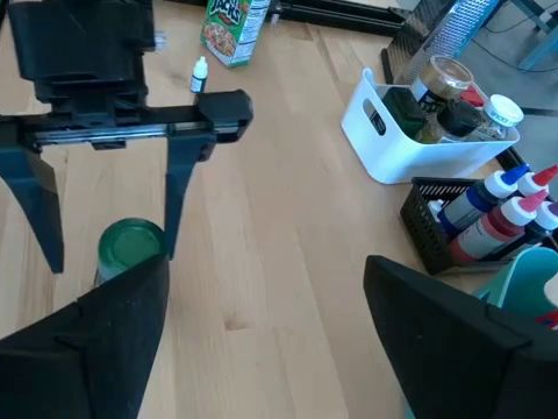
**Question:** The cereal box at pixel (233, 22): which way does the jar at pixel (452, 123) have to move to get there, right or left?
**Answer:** left

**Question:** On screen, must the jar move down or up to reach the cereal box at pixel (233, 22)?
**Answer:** up

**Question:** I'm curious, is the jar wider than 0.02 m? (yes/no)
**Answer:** yes

